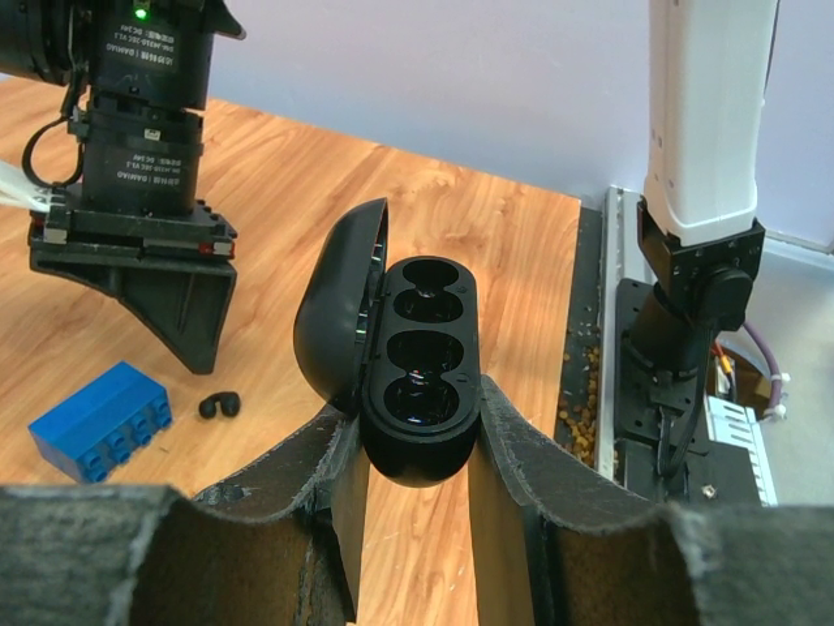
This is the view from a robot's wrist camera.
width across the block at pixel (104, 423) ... 50 mm
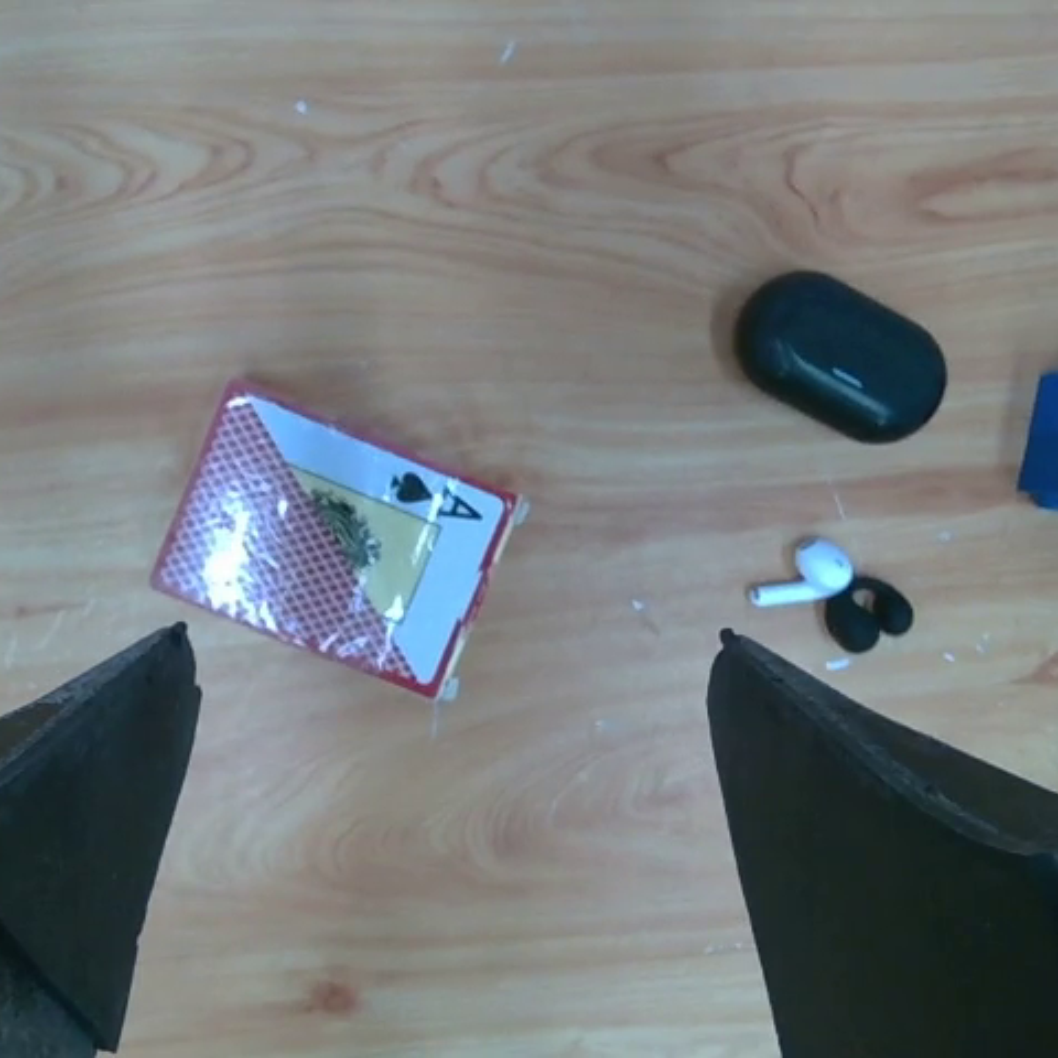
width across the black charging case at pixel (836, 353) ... 38 mm
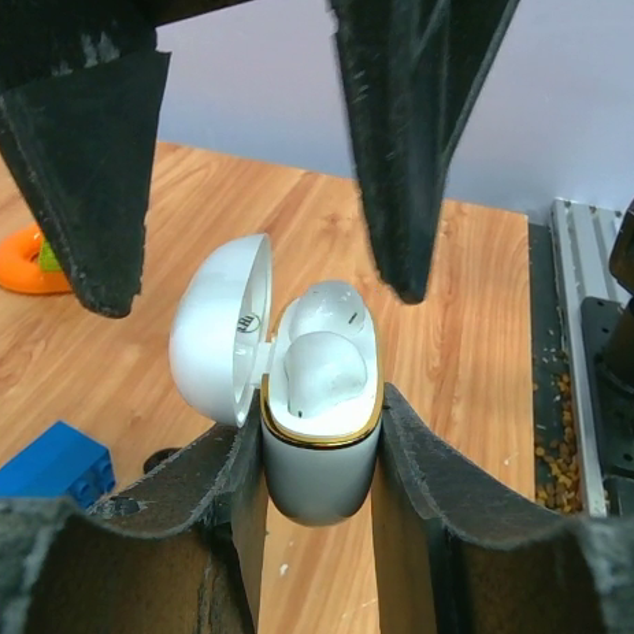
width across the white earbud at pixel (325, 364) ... 14 mm
